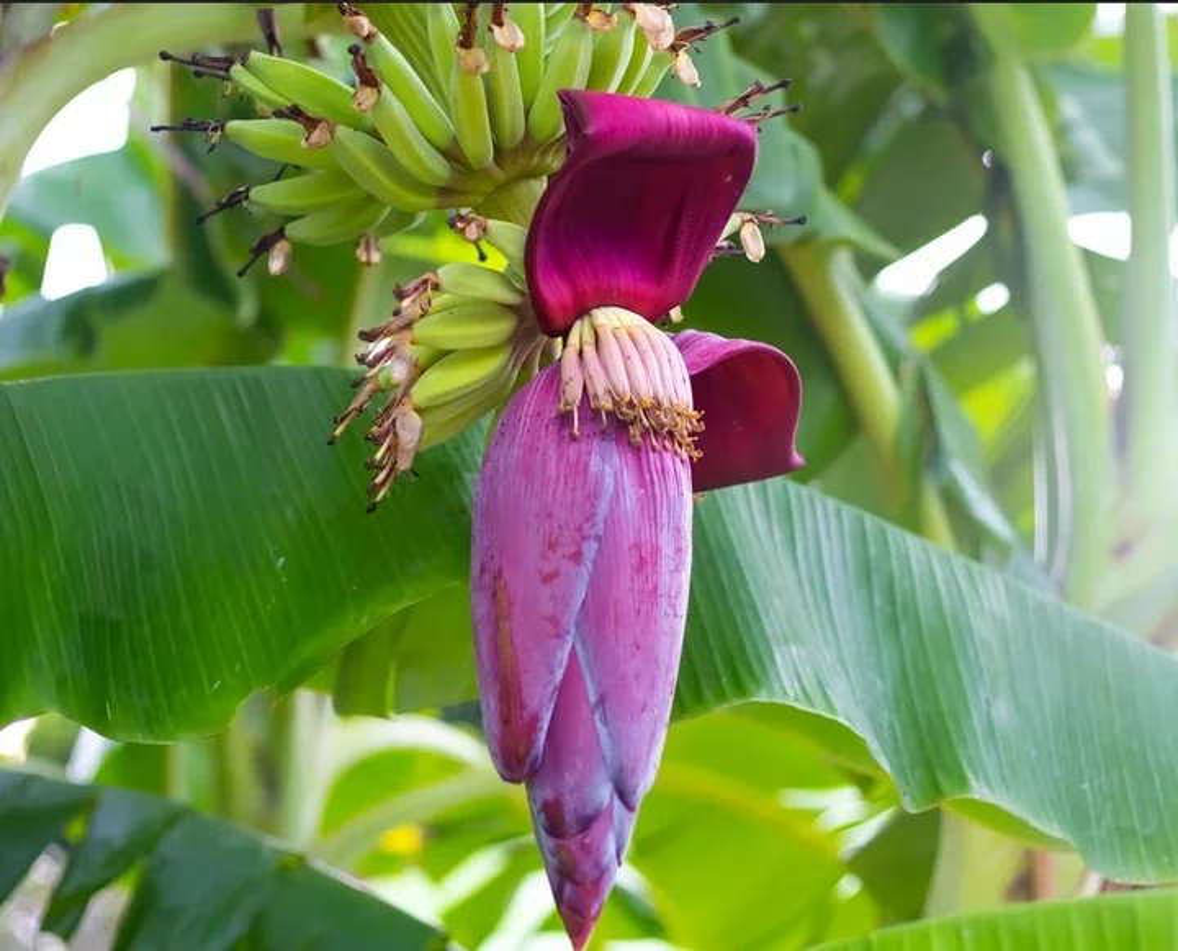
- the unripe banana at <388, 174> measured width (centimetres): 1.8
- object length the banana bunch at <444, 352> (centimetres): 12.7
